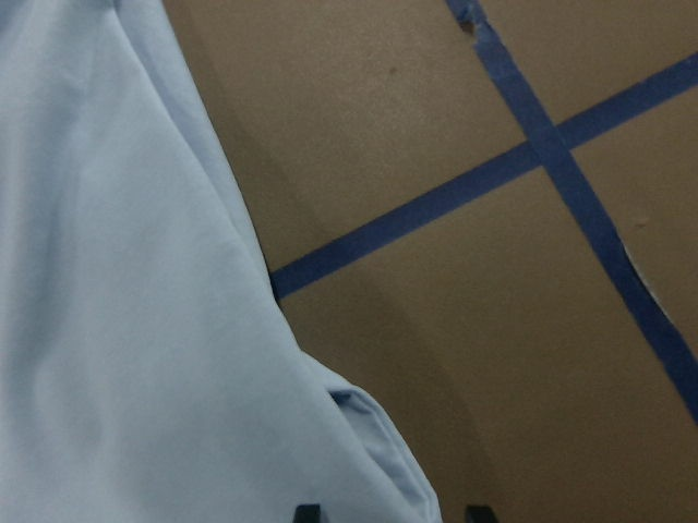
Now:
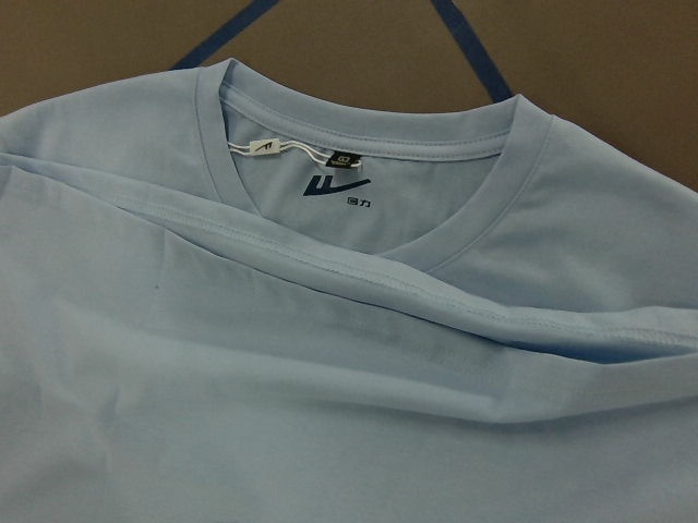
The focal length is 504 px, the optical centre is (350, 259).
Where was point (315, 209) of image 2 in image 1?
out of view
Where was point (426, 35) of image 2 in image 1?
[609, 352]
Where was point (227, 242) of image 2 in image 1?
out of view
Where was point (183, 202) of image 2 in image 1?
out of view
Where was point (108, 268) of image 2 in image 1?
out of view
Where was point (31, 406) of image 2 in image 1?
out of view
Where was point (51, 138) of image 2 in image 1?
out of view
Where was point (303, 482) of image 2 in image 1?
out of view
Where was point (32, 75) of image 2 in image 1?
out of view
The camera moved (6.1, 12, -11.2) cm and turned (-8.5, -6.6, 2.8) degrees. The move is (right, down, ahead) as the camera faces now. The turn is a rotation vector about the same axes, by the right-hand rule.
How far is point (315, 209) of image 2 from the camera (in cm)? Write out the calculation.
Match in image 1: out of view, so can't triangulate
Depth by eye ≈ 28.2 cm
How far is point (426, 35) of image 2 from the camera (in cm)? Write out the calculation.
Match in image 1: (609, 352)
Lens distortion: small
With the camera's turn undone = (609, 352) rotated by (8.5, 6.6, -2.8) degrees = (685, 265)
Parallax in x = 685 − 426 = 259 px
Pixels from centre = 685 − 350 = 335 px
Depth = (focal length × move right − pixels from centre × move ahead) ÷ parallax = (504 × 6.1 − 335 × (-11.2)) ÷ 259 = (3074.4 − (-3752)) ÷ 259 = 6826.4 ÷ 259 = 26.4 cm
